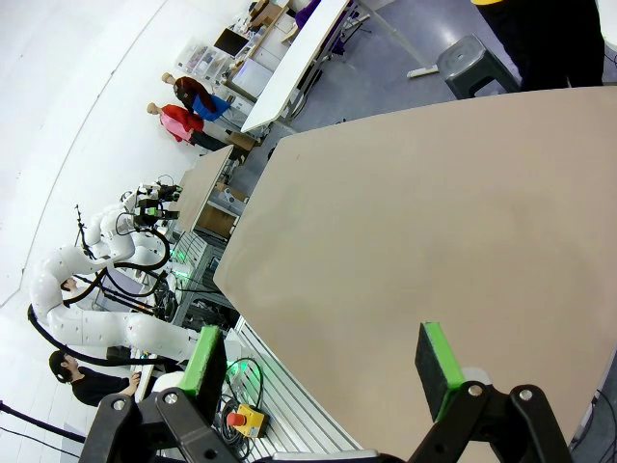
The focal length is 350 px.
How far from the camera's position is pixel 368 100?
2808 millimetres

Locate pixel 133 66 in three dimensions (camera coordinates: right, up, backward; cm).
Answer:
(-228.7, 223.0, -376.7)

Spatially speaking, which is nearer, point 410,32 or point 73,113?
point 410,32

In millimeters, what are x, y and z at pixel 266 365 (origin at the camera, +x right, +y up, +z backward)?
(-127, -374, -979)

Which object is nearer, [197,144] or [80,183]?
[80,183]

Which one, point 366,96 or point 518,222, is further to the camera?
point 366,96

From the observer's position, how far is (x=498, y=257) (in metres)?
0.41

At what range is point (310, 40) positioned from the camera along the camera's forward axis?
1.69 meters

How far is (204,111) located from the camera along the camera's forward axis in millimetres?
4479

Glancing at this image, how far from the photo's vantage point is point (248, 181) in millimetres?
4899

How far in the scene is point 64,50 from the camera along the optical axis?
3216 mm

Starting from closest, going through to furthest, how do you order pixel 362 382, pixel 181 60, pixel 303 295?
1. pixel 362 382
2. pixel 303 295
3. pixel 181 60

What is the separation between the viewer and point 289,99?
1.57m

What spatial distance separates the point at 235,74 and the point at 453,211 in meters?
4.20

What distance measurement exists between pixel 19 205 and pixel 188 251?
2936 mm

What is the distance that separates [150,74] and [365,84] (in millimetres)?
2843

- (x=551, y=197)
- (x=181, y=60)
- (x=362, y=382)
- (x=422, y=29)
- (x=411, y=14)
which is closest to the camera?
(x=551, y=197)

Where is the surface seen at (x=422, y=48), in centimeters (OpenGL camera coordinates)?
(91.4, 152.9, -244.8)

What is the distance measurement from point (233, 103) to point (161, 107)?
3.477 feet

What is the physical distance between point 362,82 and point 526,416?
3.39 meters

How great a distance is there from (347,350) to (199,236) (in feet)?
6.51

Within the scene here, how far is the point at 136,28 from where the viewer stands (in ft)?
12.00

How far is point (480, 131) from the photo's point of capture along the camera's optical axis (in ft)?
1.68
